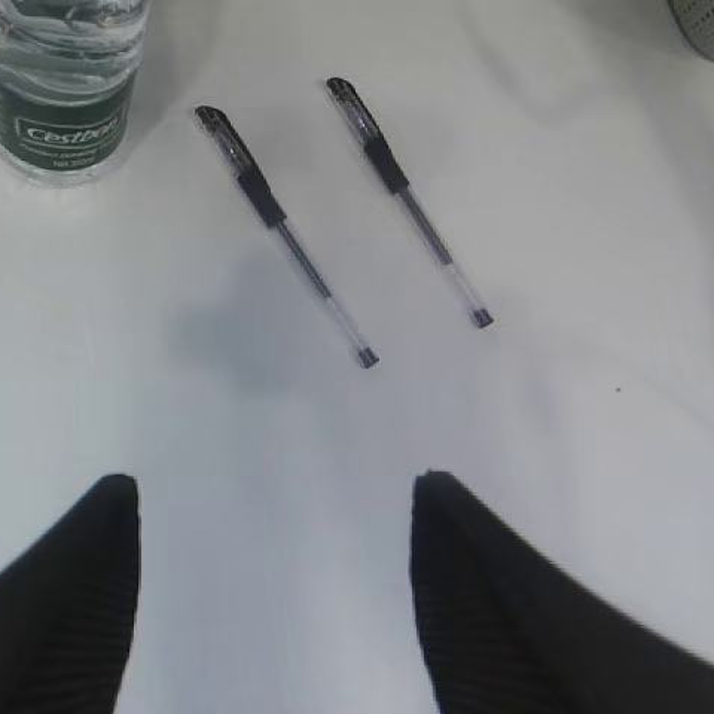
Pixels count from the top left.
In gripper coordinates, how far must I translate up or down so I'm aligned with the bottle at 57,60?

70 mm up

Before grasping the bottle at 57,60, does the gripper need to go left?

yes

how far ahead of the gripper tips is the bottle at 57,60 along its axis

156 mm

